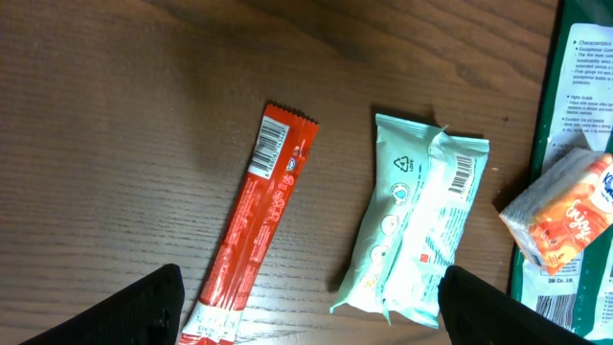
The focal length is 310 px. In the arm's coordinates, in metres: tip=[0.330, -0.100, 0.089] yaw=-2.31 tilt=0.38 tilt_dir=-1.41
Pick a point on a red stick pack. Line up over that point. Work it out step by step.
Red stick pack: pixel (288, 130)
Going straight down, the gripper lands at: (269, 205)
Error right in the image: about 0.012 m
Error up in the image: about 0.043 m
Image right, in the arm's axes = (cos(yaw), sin(yaw)) = (cos(-2.31), sin(-2.31)) = (-0.674, -0.739)
Image up, in the arm's axes = (-sin(yaw), cos(yaw)) = (0.739, -0.674)
Move = error right * image right + error up * image up = 0.012 * (-0.674, -0.739) + 0.043 * (0.739, -0.674) = (0.024, -0.038) m
Target = tip + move = (0.330, -0.100) + (0.024, -0.038) = (0.354, -0.138) m
Distance to move = sqrt(0.024^2 + (-0.038)^2) = 0.045 m
Already lined up (within 0.02 m)? 0.045 >= 0.02, so no
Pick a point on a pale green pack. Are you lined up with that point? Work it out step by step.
Pale green pack: pixel (431, 163)
Going straight down, the gripper lands at: (269, 205)
Error right in the image: about 0.093 m
Error up in the image: about 0.026 m
Image right, in the arm's axes = (cos(yaw), sin(yaw)) = (cos(-2.31), sin(-2.31)) = (-0.674, -0.739)
Image up, in the arm's axes = (-sin(yaw), cos(yaw)) = (0.739, -0.674)
Move = error right * image right + error up * image up = 0.093 * (-0.674, -0.739) + 0.026 * (0.739, -0.674) = (-0.043, -0.086) m
Target = tip + move = (0.330, -0.100) + (-0.043, -0.086) = (0.287, -0.186) m
Distance to move = sqrt((-0.043)^2 + (-0.086)^2) = 0.096 m
Lined up (within 0.02 m)? 0.096 >= 0.02, so no
